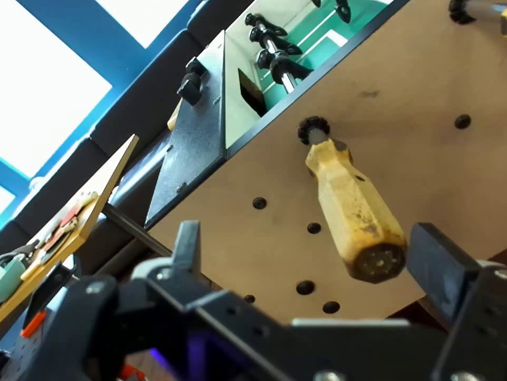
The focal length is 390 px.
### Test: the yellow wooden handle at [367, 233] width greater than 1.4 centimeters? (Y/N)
Y

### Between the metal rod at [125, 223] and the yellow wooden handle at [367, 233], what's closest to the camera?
Looks like the yellow wooden handle.

